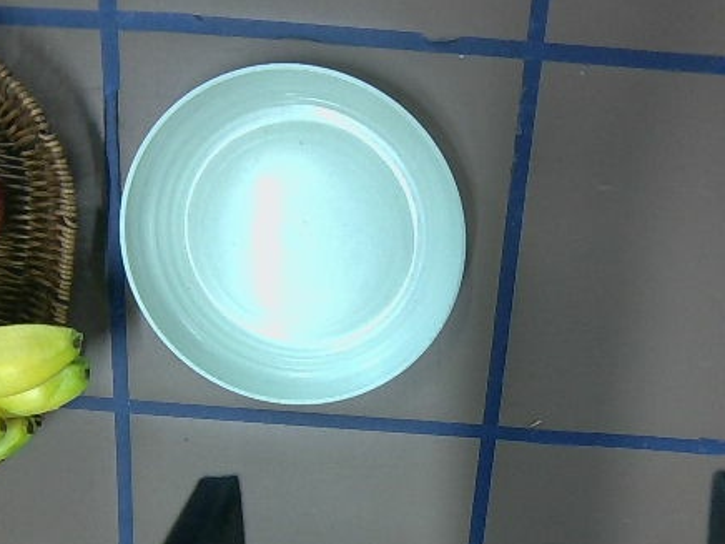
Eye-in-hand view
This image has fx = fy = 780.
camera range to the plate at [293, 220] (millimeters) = 458
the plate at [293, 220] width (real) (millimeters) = 196
